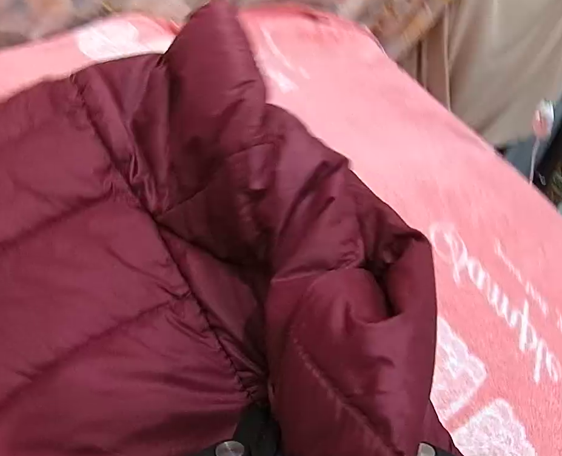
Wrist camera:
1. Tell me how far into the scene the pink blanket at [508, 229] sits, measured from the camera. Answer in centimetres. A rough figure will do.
Approx. 39 cm
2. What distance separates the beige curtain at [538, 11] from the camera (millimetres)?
Approx. 648 mm
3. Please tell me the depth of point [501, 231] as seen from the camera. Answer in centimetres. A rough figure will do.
Approx. 38 cm
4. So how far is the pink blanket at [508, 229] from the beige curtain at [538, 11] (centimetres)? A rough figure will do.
Approx. 71 cm
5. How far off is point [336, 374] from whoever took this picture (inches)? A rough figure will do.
Approx. 3 in
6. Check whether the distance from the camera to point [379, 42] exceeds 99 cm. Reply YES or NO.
NO
